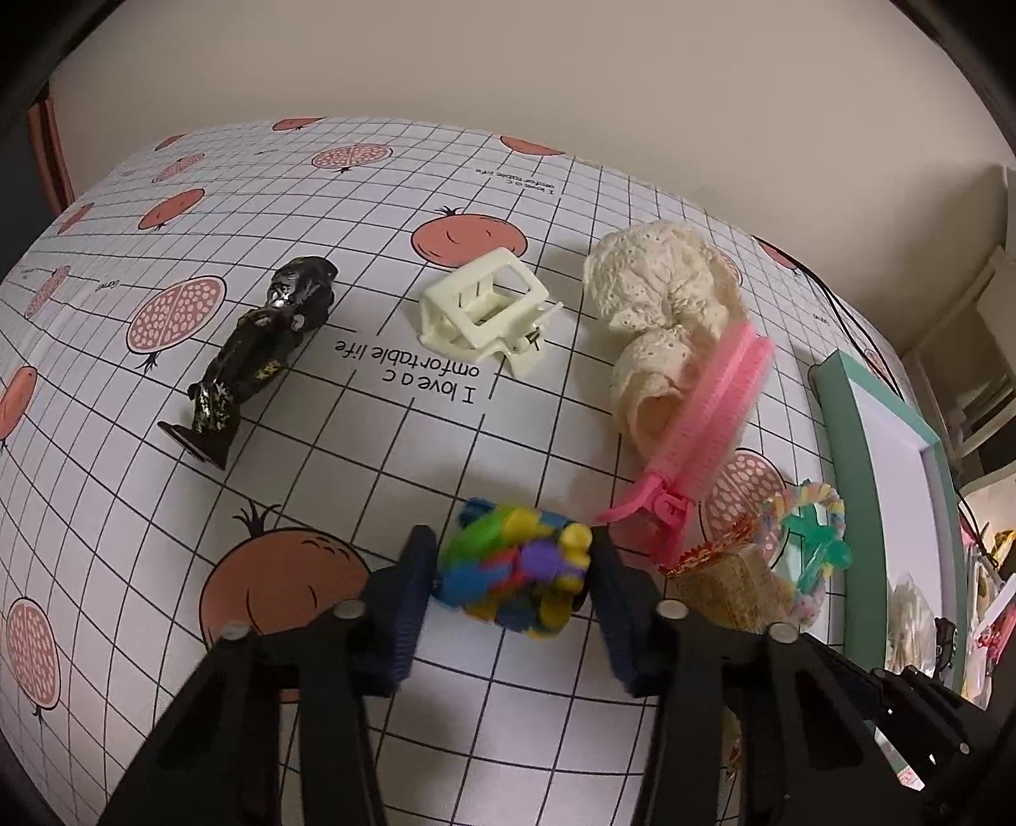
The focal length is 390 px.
Is the multicoloured clip ball at (513, 569) small enough across to fit a 5 cm opening?
Options: No | Yes
Answer: Yes
Please identify which of the multicoloured clip ball at (513, 569) and the dark figurine is nearest the camera.
Options: the multicoloured clip ball | the dark figurine
Answer: the multicoloured clip ball
distance camera the pink comb clip at (682, 469)
Options: 7 cm | 40 cm | 13 cm | 23 cm
Answer: 13 cm
